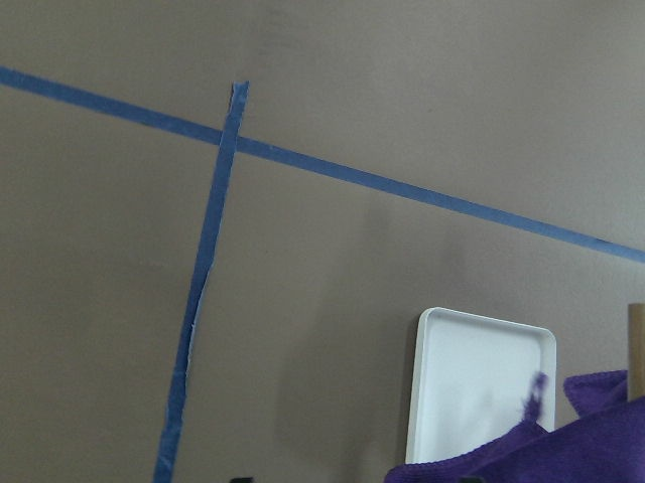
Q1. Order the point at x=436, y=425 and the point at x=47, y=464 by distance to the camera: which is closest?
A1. The point at x=47, y=464.

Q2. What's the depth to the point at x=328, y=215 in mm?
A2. Roughly 300 millimetres.

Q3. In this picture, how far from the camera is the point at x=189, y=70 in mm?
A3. Roughly 285 millimetres.

